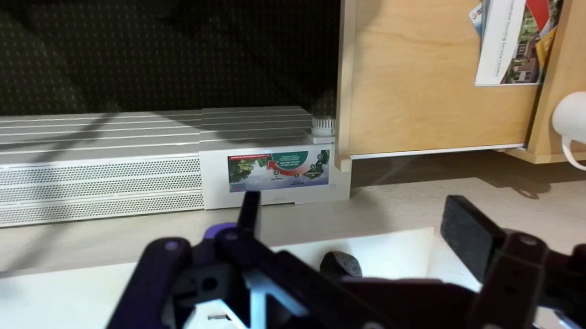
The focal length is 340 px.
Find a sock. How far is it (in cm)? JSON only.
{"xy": [340, 264], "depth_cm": 53.5}
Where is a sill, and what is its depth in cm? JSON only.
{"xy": [256, 129], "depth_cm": 78.5}
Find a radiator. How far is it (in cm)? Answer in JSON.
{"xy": [100, 182], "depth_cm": 60.1}
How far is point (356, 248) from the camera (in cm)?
56.2
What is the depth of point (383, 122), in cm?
58.5
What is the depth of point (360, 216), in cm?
64.6
